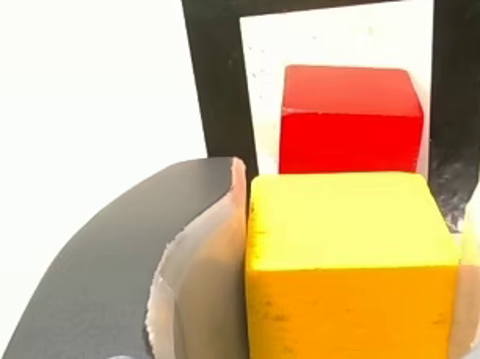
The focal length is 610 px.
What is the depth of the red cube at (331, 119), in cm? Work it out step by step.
Actual size ≈ 3.9 cm
Endpoints: (281, 119), (422, 119)
Size in the image = 422 - 281 = 141 px
Distance = focal length × actual size / size in the image = 610 × 3.9 / 141 = 16.9 cm
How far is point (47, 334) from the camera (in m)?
0.08
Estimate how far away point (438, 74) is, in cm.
20.2
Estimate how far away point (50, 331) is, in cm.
7.9
